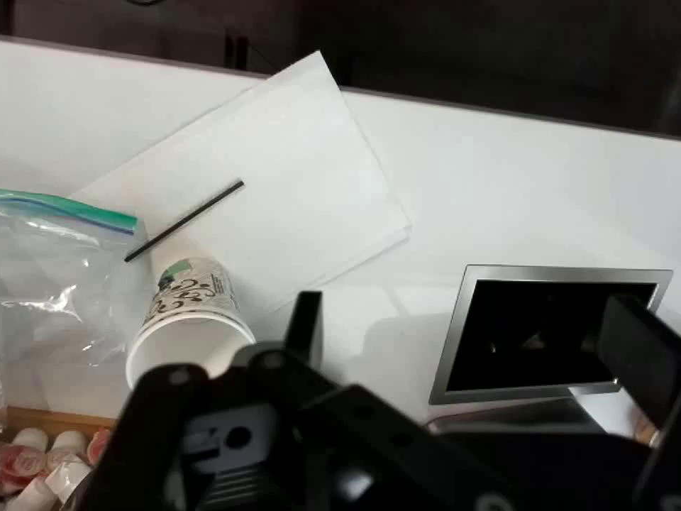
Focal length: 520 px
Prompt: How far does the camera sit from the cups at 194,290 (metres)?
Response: 0.404 metres

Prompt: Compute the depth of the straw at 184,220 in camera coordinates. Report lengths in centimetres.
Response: 44.5 centimetres

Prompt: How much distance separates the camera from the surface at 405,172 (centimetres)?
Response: 47.5 centimetres

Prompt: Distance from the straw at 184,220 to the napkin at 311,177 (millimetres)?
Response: 112 millimetres

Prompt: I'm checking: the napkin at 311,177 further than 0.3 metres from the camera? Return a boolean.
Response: true

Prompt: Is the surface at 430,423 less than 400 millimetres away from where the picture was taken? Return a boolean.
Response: false

